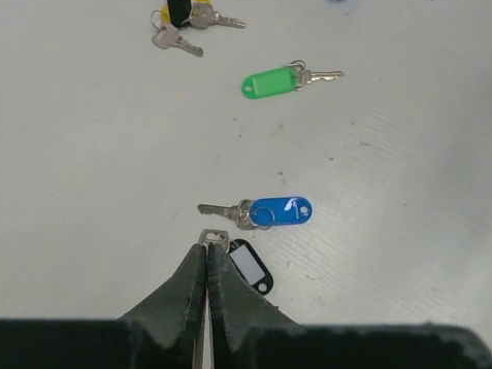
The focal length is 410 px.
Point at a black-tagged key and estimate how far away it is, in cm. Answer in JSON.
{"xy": [252, 267], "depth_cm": 31.5}
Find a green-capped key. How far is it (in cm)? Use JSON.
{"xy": [272, 82], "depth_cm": 35.1}
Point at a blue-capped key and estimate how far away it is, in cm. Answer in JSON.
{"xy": [281, 211], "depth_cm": 32.0}
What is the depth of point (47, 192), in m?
0.353
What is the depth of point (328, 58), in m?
0.356
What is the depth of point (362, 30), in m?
0.359
